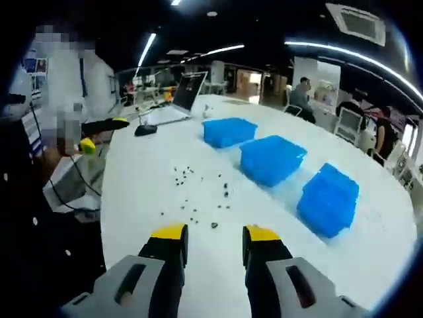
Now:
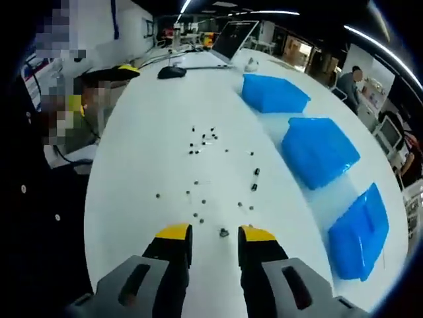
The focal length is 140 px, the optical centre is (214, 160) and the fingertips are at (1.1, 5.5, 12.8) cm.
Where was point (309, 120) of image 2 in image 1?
[257, 142]
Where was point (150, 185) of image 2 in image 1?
[153, 209]
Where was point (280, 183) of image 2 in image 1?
[245, 188]
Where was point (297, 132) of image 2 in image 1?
[248, 153]
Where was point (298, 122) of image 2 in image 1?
[248, 145]
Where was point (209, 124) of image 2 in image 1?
[185, 164]
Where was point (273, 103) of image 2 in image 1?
[229, 138]
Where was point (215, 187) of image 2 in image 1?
[200, 200]
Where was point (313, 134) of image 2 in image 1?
[262, 150]
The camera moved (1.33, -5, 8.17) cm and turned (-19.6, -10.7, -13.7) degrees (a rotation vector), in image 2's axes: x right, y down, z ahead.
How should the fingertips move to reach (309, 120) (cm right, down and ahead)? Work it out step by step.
Same point in image 1: (257, 142)
Lens distortion: too large to triangulate
Depth ≈ 21.4 cm
Right of the camera ≈ 18.1 cm
Down from the camera ≈ -7.5 cm
From the fingertips = (right, down, depth) − fingertips = (18.1, -7.5, 21.4) − (1.1, 5.5, 12.8) = (17.0, -13.0, 8.6) cm
Between the fingers? no
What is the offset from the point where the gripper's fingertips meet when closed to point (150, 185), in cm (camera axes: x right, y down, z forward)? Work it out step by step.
Same point in image 1: (153, 209)
Lens distortion: too large to triangulate
Depth ≈ 17.0 cm
Right of the camera ≈ -8.6 cm
Down from the camera ≈ 3.3 cm
From the fingertips = (right, down, depth) − fingertips = (-8.6, 3.3, 17.0) − (1.1, 5.5, 12.8) = (-9.7, -2.2, 4.2) cm
Between the fingers? no
